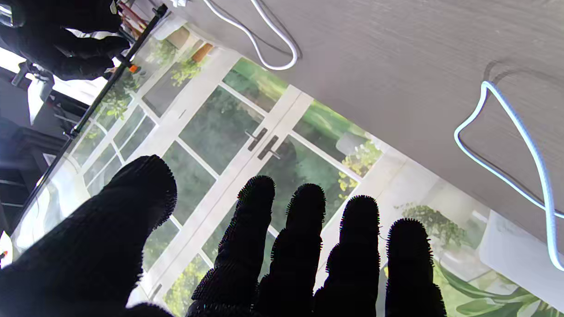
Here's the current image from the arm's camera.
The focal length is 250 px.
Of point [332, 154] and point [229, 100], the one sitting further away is point [229, 100].
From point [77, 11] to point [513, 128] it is 419 mm.
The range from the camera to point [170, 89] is 796 mm.
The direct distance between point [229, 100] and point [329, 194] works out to 385 mm.
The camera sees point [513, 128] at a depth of 217 mm.
